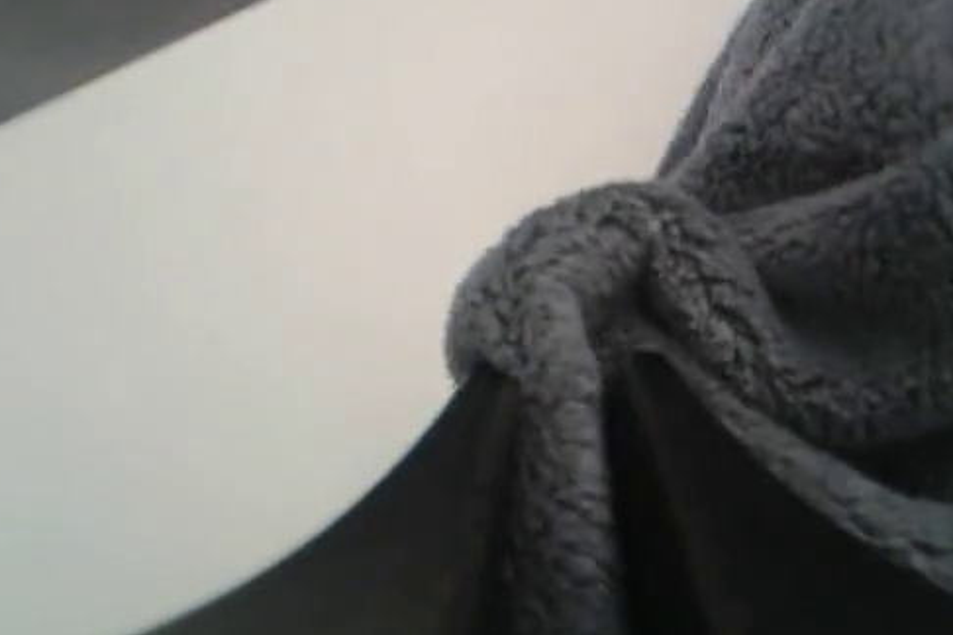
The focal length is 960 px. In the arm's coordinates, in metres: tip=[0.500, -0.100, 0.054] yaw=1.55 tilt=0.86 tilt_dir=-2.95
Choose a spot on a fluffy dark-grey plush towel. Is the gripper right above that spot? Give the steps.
Fluffy dark-grey plush towel: at (906, 240)
Where the gripper would land: (574, 464)
Gap right in the image ≈ 0.043 m
Gap up in the image ≈ 0.024 m
Image right, in the arm's axes = (cos(yaw), sin(yaw)) = (cos(1.55), sin(1.55)) = (0.021, 1.000)
Image up, in the arm's axes = (-sin(yaw), cos(yaw)) = (-1.000, 0.021)
Move = gap right * image right + gap up * image up = 0.043 * (0.021, 1.000) + 0.024 * (-1.000, 0.021) = (-0.023, 0.044) m
Goal = tip + move = (0.500, -0.100) + (-0.023, 0.044) = (0.477, -0.056) m
Length of the move = sqrt((-0.023)^2 + 0.044^2) = 0.050 m
Lined up (within 0.02 m)? 0.050 >= 0.02, so no
